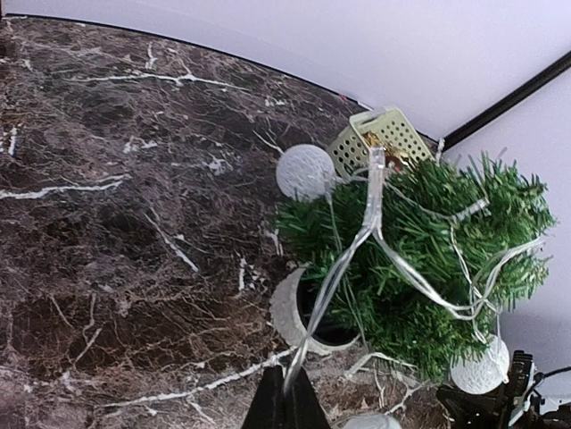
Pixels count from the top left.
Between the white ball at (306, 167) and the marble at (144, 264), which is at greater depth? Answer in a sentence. In terms of distance to the camera, between the white ball at (306, 167) and the marble at (144, 264) the larger belongs to the marble.
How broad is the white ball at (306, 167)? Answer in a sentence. Side to side, the width of the white ball at (306, 167) is about 4.7 centimeters.
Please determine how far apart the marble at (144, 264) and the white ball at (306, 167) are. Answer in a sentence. The Euclidean distance from the marble at (144, 264) to the white ball at (306, 167) measures 19.1 centimeters.
